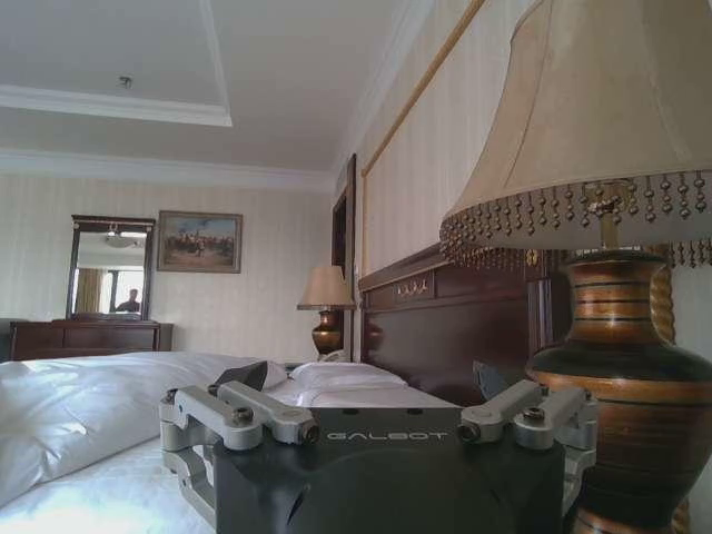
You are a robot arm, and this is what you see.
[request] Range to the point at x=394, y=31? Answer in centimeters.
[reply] 236.5cm
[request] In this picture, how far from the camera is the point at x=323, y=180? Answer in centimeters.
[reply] 466.6cm
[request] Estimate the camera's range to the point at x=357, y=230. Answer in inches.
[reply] 130.7in
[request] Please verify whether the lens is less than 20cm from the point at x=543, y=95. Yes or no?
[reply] no
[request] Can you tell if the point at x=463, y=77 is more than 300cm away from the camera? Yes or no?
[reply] no
